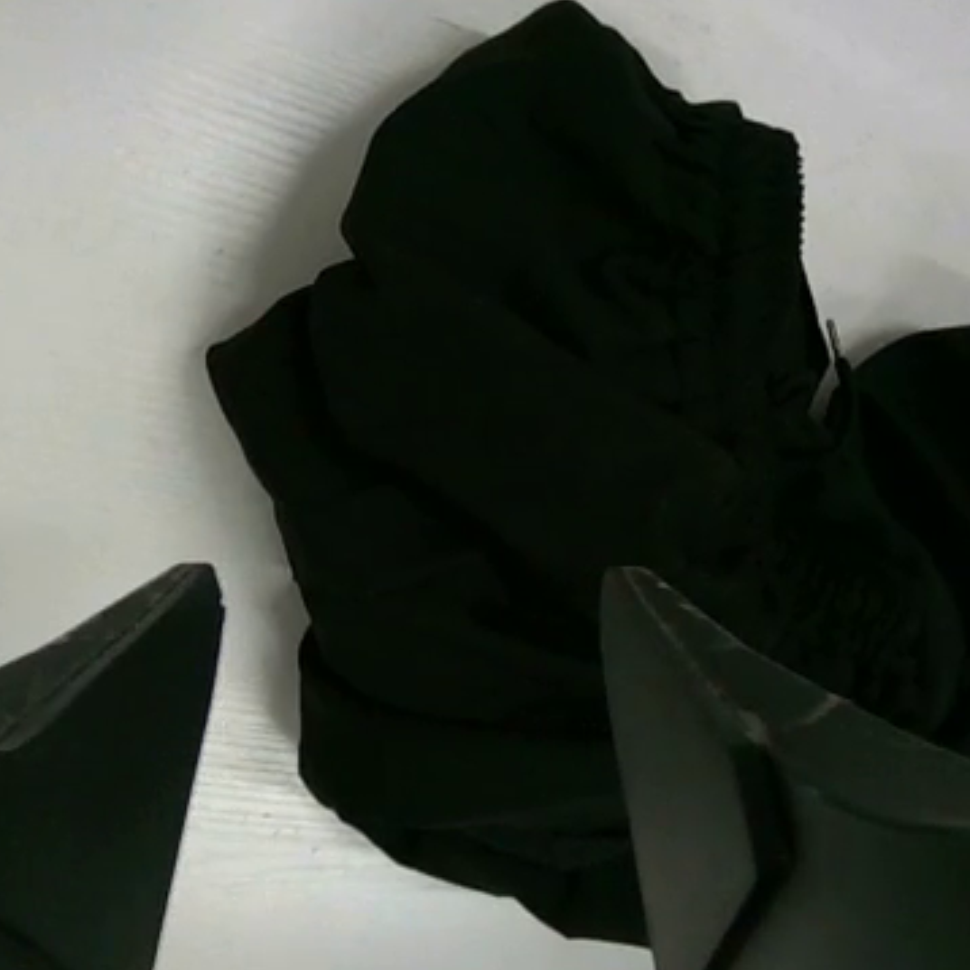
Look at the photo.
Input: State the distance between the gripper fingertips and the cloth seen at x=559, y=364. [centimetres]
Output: 15.6 centimeters.
